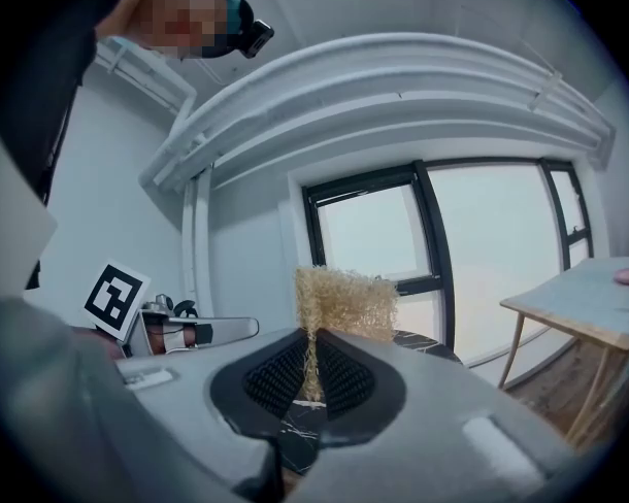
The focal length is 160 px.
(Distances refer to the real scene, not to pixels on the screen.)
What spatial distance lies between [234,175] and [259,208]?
0.451 meters

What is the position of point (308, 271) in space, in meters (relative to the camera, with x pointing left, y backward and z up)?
(0.004, -0.111, -0.015)

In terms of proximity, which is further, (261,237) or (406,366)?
(261,237)

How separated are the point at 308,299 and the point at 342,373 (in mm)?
51

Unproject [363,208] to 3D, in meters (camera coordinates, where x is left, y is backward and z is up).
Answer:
(-0.383, -1.162, 0.334)

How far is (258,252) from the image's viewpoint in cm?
101.5

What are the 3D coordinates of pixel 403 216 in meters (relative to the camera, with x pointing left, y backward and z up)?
(-0.680, -1.078, 0.262)

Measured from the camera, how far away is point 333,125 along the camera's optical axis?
34.31 inches

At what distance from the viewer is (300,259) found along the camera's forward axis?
0.940m

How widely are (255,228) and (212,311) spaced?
0.647 m

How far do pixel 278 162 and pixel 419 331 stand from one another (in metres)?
1.622

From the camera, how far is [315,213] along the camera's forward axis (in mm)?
1206

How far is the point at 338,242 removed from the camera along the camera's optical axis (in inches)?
48.07

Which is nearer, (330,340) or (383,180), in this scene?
(330,340)

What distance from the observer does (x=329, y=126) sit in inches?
34.57

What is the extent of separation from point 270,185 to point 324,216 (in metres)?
0.490

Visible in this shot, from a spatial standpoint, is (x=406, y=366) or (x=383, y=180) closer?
(x=406, y=366)

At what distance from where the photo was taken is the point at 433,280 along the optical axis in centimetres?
93.3

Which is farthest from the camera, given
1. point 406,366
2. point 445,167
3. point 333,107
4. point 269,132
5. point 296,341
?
point 445,167

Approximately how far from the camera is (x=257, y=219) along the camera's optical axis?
103.4 cm

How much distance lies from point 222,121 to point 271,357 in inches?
45.07

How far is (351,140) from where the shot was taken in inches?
34.23

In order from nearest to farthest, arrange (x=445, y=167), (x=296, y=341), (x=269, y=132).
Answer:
(x=296, y=341)
(x=269, y=132)
(x=445, y=167)
